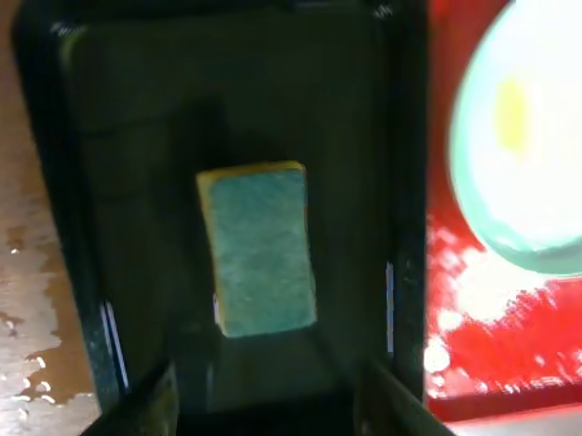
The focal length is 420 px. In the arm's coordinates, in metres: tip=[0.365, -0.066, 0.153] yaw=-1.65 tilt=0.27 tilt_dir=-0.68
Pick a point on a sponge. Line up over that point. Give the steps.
Sponge: at (258, 246)
Where the gripper would land: (229, 239)
Offset right in the image ≈ 0.015 m
Offset up in the image ≈ -0.004 m
Image right, in the arm's axes = (cos(yaw), sin(yaw)) = (cos(-1.65), sin(-1.65)) = (-0.079, -0.997)
Image up, in the arm's axes = (-sin(yaw), cos(yaw)) = (0.997, -0.079)
Move = offset right * image right + offset up * image up = 0.015 * (-0.079, -0.997) + (-0.004) * (0.997, -0.079) = (-0.005, -0.015) m
Goal = tip + move = (0.365, -0.066) + (-0.005, -0.015) = (0.360, -0.081) m
Distance to move = sqrt((-0.005)^2 + (-0.015)^2) = 0.016 m
Lined up already (within 0.02 m)? 0.016 < 0.02, so yes
